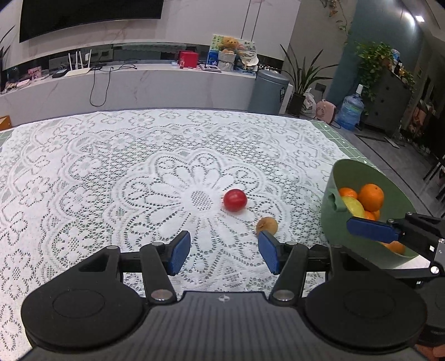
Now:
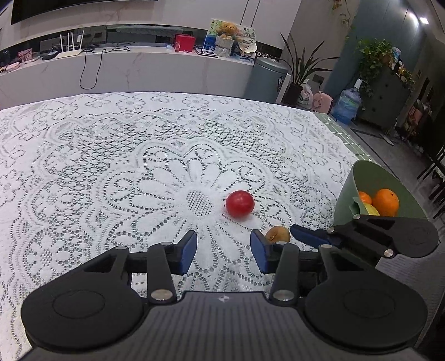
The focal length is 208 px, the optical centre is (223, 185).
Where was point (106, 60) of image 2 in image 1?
[114, 78]
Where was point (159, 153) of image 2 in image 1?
[168, 161]
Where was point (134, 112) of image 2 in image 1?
[145, 127]
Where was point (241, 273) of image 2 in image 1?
[235, 255]
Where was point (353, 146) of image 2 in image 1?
[348, 150]
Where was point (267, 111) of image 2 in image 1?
[265, 122]
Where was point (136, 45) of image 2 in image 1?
[142, 62]
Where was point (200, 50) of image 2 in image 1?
[204, 65]
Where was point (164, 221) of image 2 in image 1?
[172, 214]
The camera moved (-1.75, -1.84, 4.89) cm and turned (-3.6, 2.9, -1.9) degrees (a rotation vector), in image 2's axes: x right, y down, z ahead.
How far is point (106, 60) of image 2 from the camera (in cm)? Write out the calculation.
Match in image 1: (114, 78)
Lens distortion: too large to triangulate
Estimated depth ≈ 102.1 cm
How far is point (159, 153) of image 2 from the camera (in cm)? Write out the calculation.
Match in image 1: (168, 161)
Lens distortion: small
Corrected for the turn = (168, 161) rotated by (3.6, -2.9, 1.9) degrees = (157, 145)
Shift in y = 145 − 153 = -8 px, too small to triangulate
Estimated depth ≈ 27.7 cm
